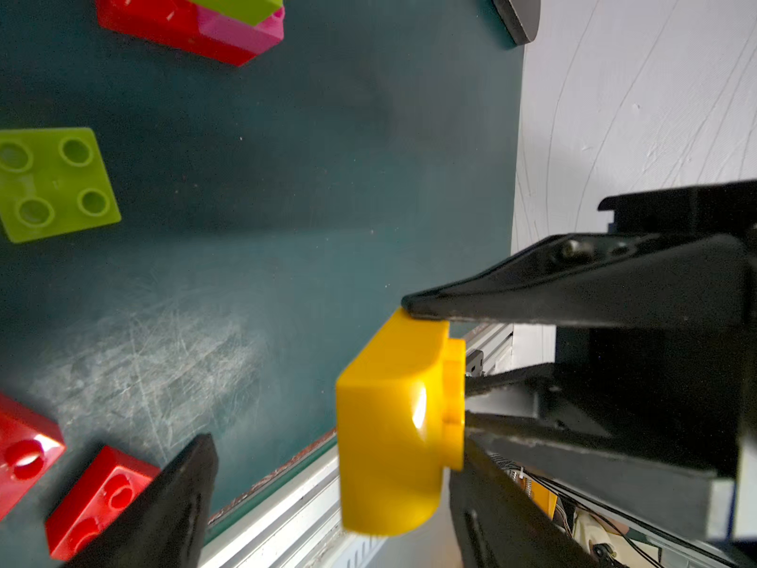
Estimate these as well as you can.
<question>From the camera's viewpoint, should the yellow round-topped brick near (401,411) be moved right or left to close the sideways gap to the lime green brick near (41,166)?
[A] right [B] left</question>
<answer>[B] left</answer>
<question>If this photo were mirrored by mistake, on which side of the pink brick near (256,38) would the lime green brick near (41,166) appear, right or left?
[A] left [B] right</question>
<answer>[B] right</answer>
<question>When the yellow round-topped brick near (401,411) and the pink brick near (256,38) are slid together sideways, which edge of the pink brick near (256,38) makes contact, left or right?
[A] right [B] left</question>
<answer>[A] right</answer>
